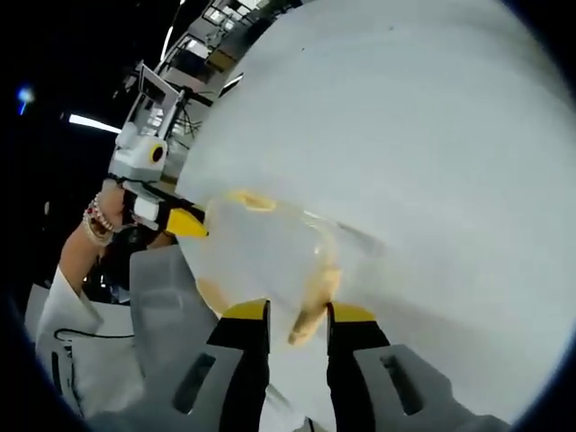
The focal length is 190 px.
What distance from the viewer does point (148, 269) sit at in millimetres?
383

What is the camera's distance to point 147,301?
12.22 inches

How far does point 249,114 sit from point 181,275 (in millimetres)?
426

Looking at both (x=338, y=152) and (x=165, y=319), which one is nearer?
(x=338, y=152)

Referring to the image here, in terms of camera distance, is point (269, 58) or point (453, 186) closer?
point (453, 186)

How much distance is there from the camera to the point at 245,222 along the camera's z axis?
11.36 inches

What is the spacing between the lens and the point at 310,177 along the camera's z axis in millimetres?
224

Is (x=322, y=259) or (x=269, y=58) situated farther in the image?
(x=269, y=58)

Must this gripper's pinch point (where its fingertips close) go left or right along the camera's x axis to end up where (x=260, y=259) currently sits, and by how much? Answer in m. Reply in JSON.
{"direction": "left", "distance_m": 0.057}

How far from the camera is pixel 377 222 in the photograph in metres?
0.163

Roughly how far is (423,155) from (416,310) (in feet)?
0.459

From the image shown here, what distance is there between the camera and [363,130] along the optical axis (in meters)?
0.189

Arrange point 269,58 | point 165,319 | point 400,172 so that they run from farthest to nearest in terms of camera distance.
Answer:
point 269,58, point 165,319, point 400,172

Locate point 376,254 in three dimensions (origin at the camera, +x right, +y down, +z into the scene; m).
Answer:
(0.073, 0.032, 0.158)

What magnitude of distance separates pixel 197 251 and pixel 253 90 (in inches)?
16.71

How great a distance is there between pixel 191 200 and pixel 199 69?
5.692m

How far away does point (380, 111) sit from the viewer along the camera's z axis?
0.584ft

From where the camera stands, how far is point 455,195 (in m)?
0.119

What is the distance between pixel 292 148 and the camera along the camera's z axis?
0.837 feet

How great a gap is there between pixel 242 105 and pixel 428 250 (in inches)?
19.37

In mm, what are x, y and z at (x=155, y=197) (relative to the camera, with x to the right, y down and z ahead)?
(-165, -25, 181)

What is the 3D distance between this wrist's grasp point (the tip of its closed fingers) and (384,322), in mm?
78

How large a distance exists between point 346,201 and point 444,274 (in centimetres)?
11.8

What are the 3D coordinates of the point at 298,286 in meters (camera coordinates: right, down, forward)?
(0.004, 0.076, 0.204)

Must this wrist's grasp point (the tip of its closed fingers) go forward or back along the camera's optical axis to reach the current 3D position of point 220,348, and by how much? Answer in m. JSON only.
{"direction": "back", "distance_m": 0.068}

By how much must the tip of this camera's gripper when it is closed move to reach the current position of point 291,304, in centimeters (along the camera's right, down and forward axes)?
(-1.5, 4.3, 7.6)

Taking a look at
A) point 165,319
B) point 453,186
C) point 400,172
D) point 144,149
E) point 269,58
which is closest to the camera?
point 453,186
